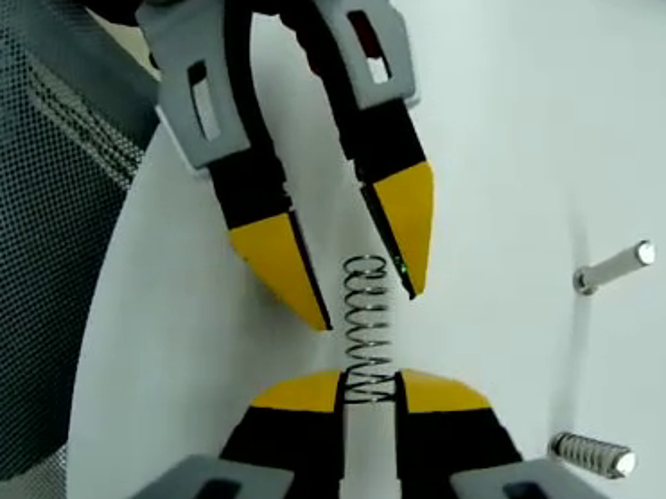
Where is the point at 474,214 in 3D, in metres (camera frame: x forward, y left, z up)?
(0.195, -0.077, 0.018)

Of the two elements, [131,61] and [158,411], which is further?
[131,61]

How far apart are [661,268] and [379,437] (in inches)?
7.84

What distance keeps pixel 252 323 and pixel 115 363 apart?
0.088 m

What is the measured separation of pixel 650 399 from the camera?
0.152m

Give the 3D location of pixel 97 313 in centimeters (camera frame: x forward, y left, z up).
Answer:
(19.3, 14.0, -4.3)

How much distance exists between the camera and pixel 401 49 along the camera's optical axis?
108 mm

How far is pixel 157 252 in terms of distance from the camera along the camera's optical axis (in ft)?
0.659

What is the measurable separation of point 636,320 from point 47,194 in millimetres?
360

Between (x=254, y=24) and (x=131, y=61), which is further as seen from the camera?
(x=254, y=24)

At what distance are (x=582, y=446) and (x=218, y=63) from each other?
0.220 metres

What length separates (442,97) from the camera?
0.718ft

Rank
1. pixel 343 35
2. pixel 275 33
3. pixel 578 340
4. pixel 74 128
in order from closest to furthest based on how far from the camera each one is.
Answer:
pixel 343 35
pixel 578 340
pixel 74 128
pixel 275 33

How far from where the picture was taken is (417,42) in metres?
0.235

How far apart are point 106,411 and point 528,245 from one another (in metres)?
0.256

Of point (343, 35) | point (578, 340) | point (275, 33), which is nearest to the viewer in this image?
point (343, 35)

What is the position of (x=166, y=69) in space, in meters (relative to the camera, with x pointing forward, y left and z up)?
(0.104, 0.056, 0.056)

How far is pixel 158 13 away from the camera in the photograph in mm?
98

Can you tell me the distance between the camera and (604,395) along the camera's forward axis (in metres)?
0.158

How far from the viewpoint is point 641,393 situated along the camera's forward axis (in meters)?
0.154

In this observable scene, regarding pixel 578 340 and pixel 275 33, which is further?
pixel 275 33

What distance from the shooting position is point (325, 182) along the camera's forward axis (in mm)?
206

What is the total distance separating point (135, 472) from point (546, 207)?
28.0cm
